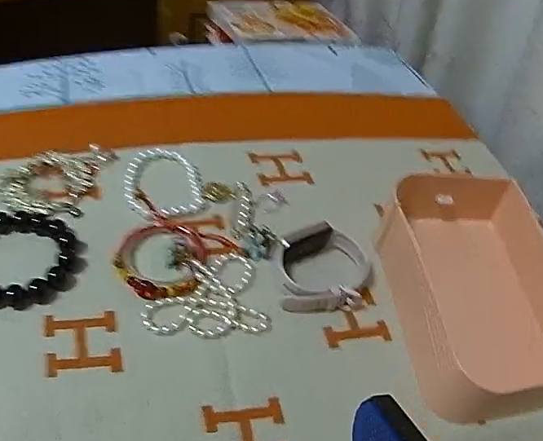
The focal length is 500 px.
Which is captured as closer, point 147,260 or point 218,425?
point 218,425

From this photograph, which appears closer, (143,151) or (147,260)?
(147,260)

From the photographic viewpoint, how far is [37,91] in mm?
467

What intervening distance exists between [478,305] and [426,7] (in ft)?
1.997

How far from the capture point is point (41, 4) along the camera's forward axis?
3.570 feet

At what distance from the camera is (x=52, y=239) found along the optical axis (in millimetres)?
333

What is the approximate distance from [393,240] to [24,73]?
0.421 metres

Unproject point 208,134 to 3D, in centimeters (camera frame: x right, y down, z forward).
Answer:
(-5.5, -7.8, 44.4)

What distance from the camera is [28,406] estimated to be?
0.245m

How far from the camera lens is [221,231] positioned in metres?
0.364

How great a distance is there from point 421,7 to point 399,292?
0.634 m

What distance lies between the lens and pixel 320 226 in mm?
350

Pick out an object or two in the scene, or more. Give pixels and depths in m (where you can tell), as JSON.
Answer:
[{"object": "red bangle", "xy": [165, 259]}, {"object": "pale band watch", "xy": [324, 267]}, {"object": "pearl strand", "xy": [205, 308]}, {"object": "black bead bracelet", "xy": [17, 259]}, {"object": "empty pink tray", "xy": [426, 308], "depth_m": 0.301}, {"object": "white pearl bracelet", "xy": [161, 182]}]

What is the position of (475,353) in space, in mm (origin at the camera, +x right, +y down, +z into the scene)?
(148, 87, 325)

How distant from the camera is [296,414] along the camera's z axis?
27.4 centimetres

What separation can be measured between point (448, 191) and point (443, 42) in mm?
404

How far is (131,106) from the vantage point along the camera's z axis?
462mm

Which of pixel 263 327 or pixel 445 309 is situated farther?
pixel 445 309
